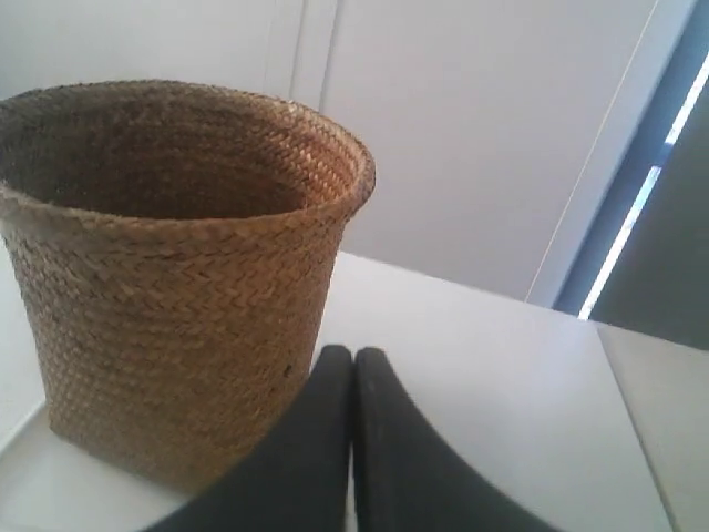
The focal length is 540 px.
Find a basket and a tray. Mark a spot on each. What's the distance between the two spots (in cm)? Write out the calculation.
Basket: at (178, 277), depth ≈ 28.8 cm
Tray: at (22, 471), depth ≈ 39.4 cm
Offset across the image ≈ 20.6 cm
Depth offset = 39.4 − 28.8 = 10.6 cm
Straight-line distance = √(offset across the image² + depth offset²) = √(20.6² + 10.6²) = 23.2 cm
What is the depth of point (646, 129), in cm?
89.1
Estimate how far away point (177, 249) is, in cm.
26.6
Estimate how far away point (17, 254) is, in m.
0.315
